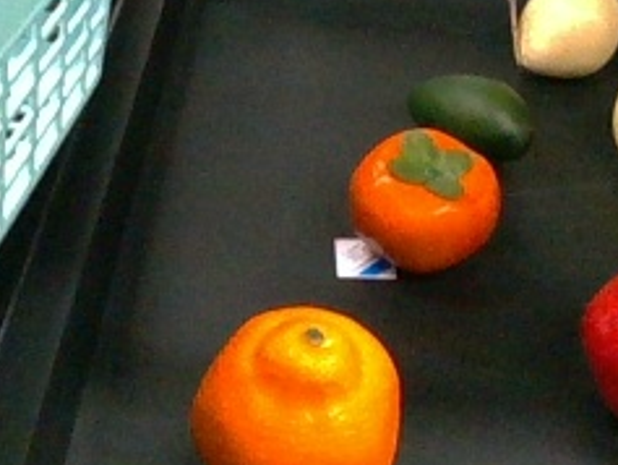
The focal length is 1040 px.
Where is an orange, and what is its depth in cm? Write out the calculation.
Pixel: (298, 398)
Edges: (191, 417), (400, 417)
Size in the image = 400 - 191 = 209 px
True size: about 9.4 cm
Distance = focal length * true size / size in the image = 1040 * 9.4 / 209 = 46.8 cm
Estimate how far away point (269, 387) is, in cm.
45.1
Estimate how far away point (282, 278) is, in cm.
62.1
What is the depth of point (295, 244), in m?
0.651
